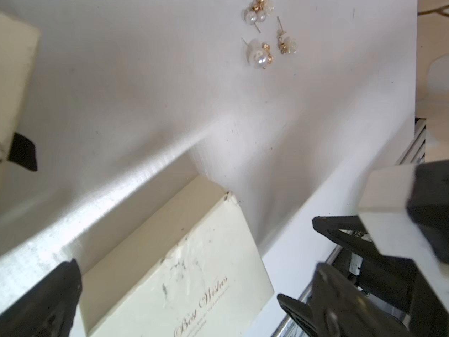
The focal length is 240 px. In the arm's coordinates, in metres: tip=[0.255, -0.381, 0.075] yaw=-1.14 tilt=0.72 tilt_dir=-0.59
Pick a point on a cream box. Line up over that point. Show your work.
Cream box: at (178, 290)
Spot straight below the gripper: (159, 240)
Error right in the picture ≈ 0.007 m
Error up in the picture ≈ -0.024 m
Picture right, in the arm's axes = (cos(yaw), sin(yaw)) = (cos(-1.14), sin(-1.14)) = (0.418, -0.909)
Picture up, in the arm's axes = (-sin(yaw), cos(yaw)) = (0.909, 0.418)
Move = error right × picture right + error up × picture up = 0.007 × (0.418, -0.909) + (-0.024) × (0.909, 0.418) = (-0.019, -0.016) m
Goal = tip + move = (0.255, -0.381) + (-0.019, -0.016) = (0.236, -0.397) m
Length of the move = √((-0.019)² + (-0.016)²) = 0.025 m
Lined up already (within 0.02 m)? 0.025 ≥ 0.02, so no
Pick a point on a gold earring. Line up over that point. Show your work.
Gold earring: at (285, 41)
Spot straight below the gripper: (159, 240)
Error right in the picture ≈ 0.118 m
Error up in the picture ≈ 0.108 m
Picture right, in the arm's axes = (cos(yaw), sin(yaw)) = (cos(-1.14), sin(-1.14)) = (0.418, -0.909)
Picture up, in the arm's axes = (-sin(yaw), cos(yaw)) = (0.909, 0.418)
Move = error right × picture right + error up × picture up = 0.118 × (0.418, -0.909) + 0.108 × (0.909, 0.418) = (0.147, -0.062) m
Goal = tip + move = (0.255, -0.381) + (0.147, -0.062) = (0.402, -0.443) m
Length of the move = √(0.147² + (-0.062)²) = 0.160 m
Lined up already (within 0.02 m)? 0.160 ≥ 0.02, so no
